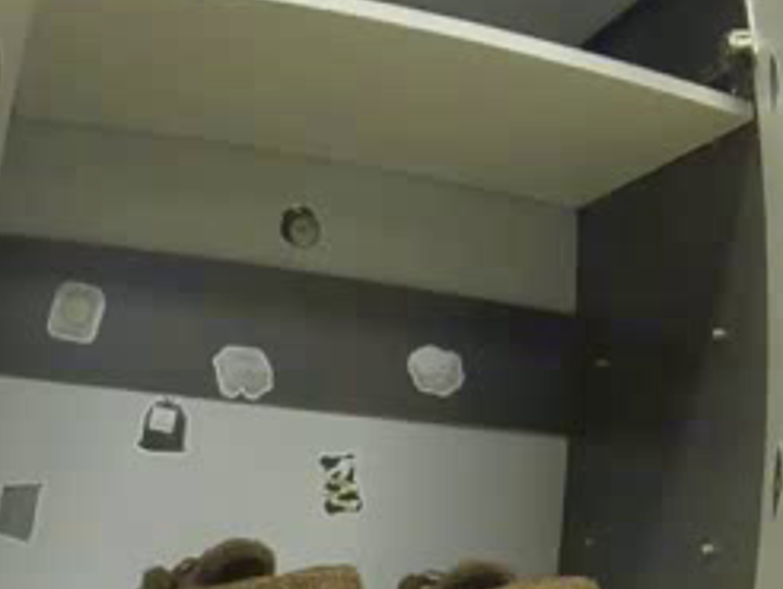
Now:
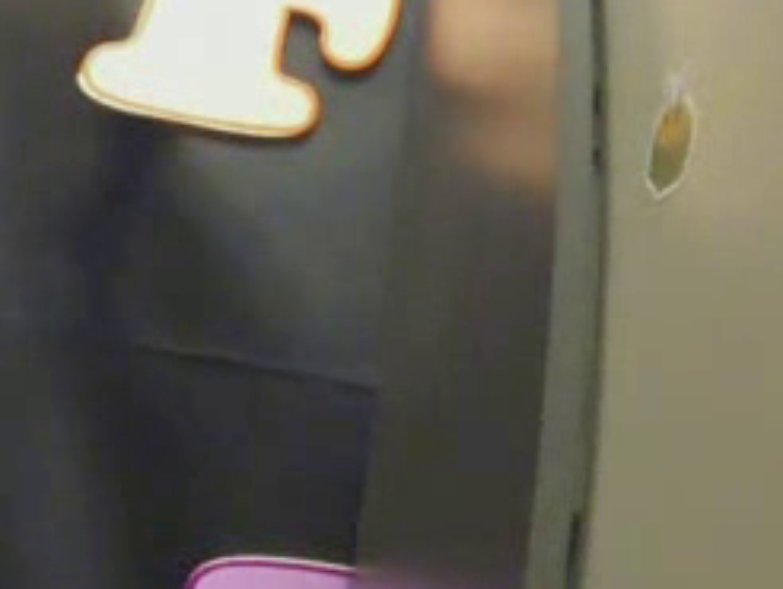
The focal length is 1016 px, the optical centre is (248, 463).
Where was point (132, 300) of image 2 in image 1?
out of view
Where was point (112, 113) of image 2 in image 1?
out of view
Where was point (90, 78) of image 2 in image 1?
out of view
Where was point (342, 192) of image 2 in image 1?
out of view
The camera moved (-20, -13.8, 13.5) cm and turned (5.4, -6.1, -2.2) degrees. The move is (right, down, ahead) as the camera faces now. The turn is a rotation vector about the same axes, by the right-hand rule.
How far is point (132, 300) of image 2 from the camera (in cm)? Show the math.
Same point in image 1: out of view, so can't triangulate
Depth by eye ≈ 67.8 cm
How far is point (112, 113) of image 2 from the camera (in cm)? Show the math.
Same point in image 1: out of view, so can't triangulate
Depth by eye ≈ 68.7 cm
